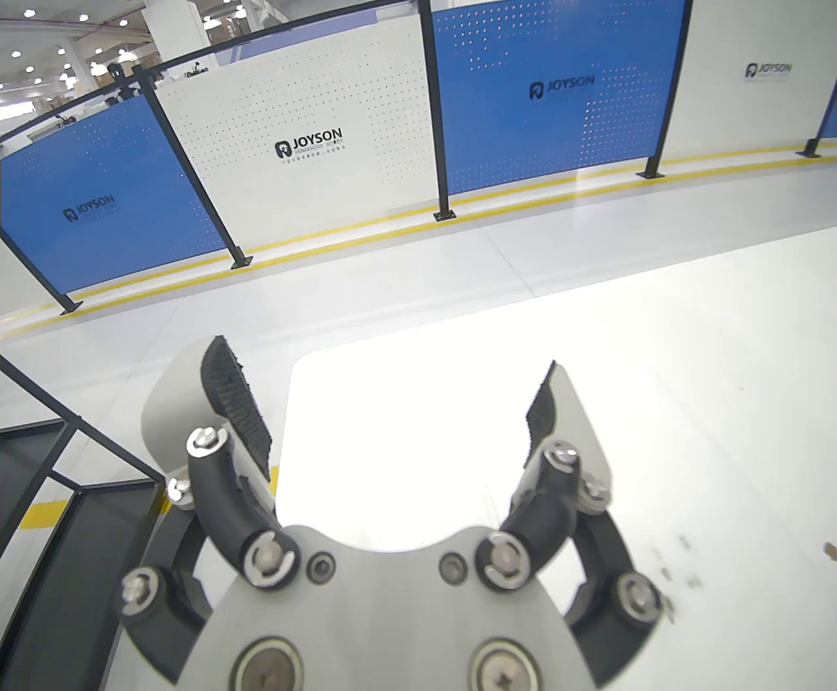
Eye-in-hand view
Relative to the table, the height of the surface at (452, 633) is twenty centimetres.
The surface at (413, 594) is twenty centimetres above the table.
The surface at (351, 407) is zero centimetres above the table.
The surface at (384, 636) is twenty-one centimetres above the table.
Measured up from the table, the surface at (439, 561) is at twenty centimetres.
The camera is twenty-seven centimetres above the table.
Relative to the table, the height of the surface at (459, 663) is twenty-one centimetres.
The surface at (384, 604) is twenty-one centimetres above the table.
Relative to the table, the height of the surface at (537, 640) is twenty centimetres.
